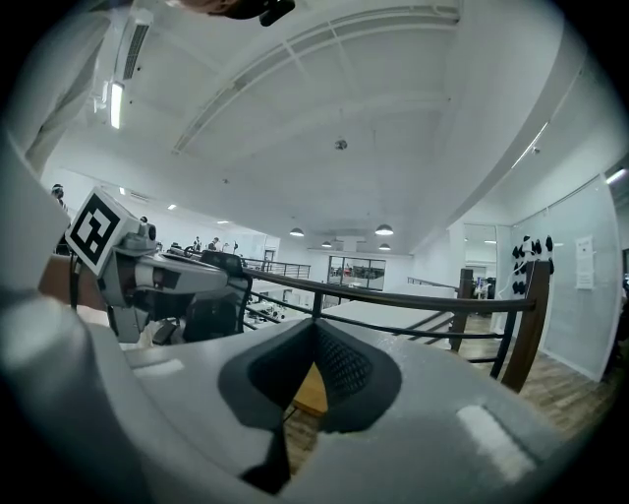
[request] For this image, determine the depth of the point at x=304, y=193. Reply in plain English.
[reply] 4.16 m or so.
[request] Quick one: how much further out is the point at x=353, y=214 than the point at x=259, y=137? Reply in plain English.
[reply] by 2.49 m
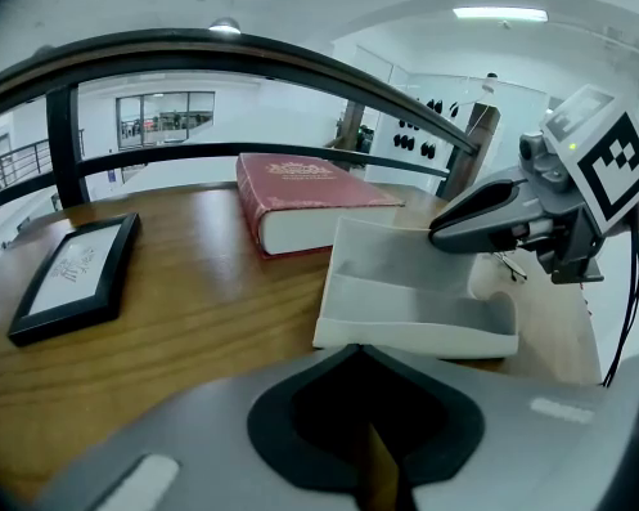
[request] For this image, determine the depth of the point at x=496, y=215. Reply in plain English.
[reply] 0.11 m or so.
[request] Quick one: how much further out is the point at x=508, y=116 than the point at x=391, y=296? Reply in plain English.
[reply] by 1.36 m
